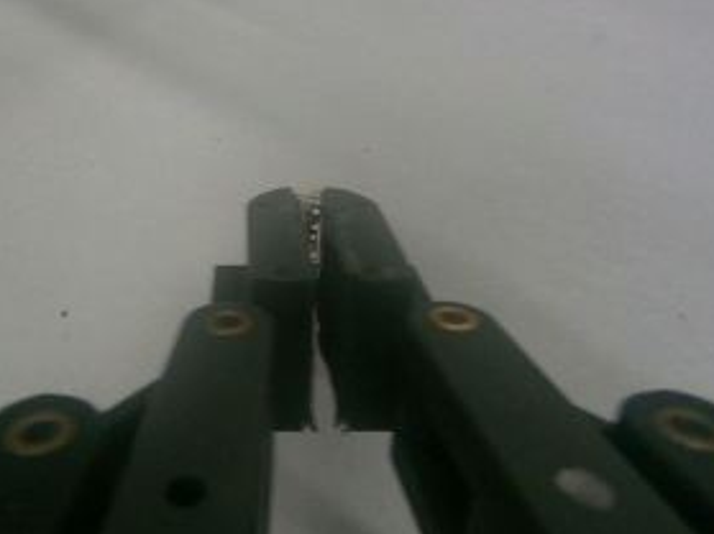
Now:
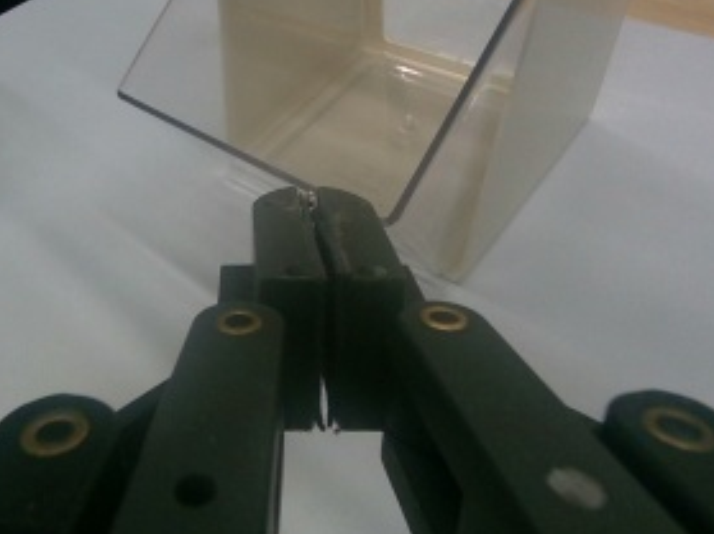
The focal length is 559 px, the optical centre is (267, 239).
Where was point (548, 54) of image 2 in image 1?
out of view
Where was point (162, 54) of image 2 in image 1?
out of view
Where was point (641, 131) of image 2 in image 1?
out of view
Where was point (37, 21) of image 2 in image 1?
out of view
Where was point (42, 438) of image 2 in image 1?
on the gripper
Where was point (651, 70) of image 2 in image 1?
out of view
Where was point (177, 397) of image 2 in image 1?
on the gripper
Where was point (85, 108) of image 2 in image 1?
out of view
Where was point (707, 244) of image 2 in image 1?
out of view
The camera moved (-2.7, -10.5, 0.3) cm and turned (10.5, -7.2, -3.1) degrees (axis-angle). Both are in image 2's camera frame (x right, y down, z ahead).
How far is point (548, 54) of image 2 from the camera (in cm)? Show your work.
In image 1: out of view, so can't triangulate
Depth ~ 18.8 cm
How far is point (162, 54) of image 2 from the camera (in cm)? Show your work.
In image 1: out of view, so can't triangulate
Depth ~ 22.6 cm
